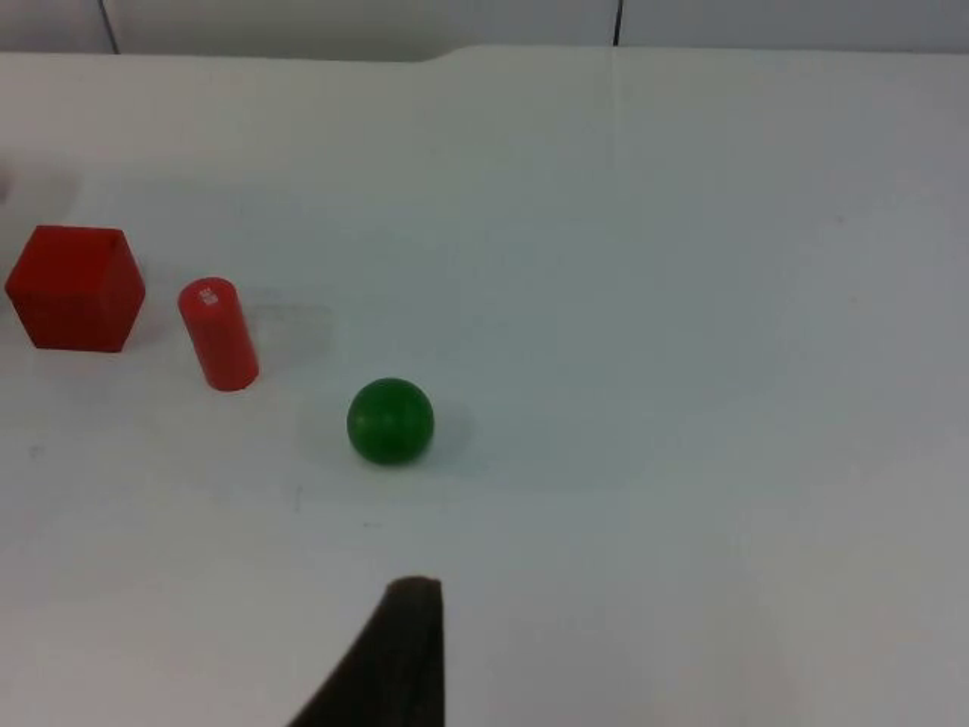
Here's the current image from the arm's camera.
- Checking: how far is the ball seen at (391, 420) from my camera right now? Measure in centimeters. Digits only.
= 45.0
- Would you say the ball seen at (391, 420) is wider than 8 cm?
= No
